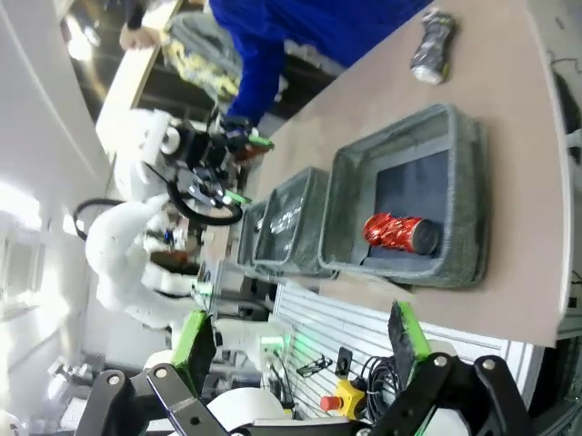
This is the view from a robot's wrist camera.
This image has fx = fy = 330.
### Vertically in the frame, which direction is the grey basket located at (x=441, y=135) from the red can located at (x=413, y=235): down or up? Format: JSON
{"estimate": "up"}

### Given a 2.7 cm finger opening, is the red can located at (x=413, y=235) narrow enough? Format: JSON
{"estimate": false}

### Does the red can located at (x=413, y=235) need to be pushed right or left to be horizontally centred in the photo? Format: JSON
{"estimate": "left"}

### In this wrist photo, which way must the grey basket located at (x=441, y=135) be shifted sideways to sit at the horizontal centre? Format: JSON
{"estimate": "left"}

